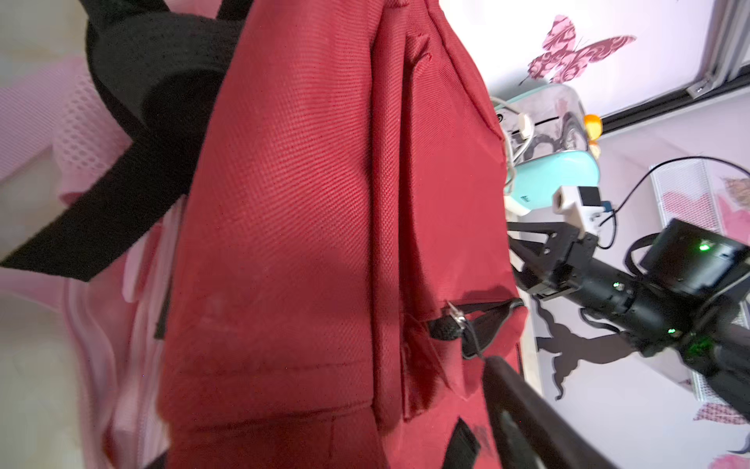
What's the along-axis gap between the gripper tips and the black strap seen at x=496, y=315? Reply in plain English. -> The black strap seen at x=496, y=315 is 10.0 centimetres ahead.
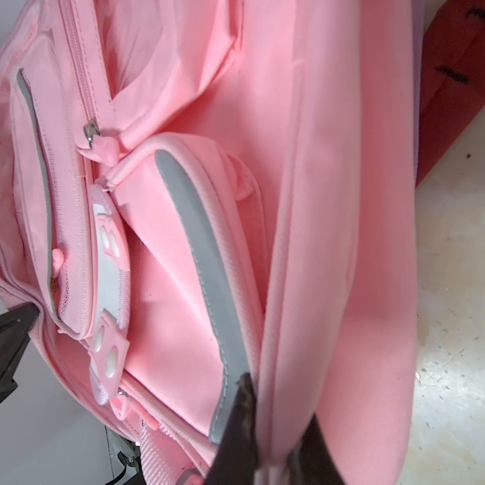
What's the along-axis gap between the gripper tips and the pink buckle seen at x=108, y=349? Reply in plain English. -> The pink buckle seen at x=108, y=349 is 6.7 centimetres ahead.
